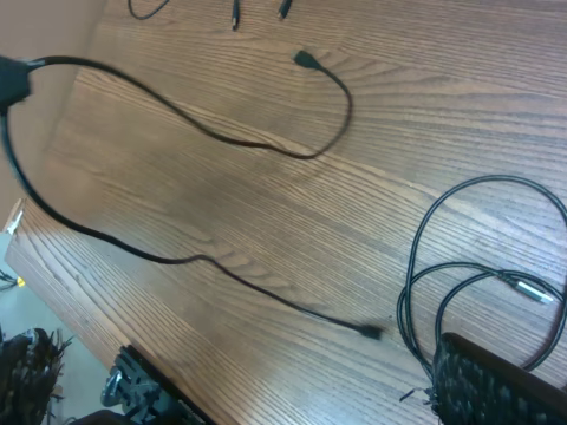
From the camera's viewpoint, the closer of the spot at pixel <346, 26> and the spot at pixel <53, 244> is the spot at pixel <346, 26>.
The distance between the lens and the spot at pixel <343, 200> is 453 mm.
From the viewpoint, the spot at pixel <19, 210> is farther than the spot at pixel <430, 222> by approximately 323 mm.
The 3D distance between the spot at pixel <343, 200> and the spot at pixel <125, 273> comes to 361 mm.
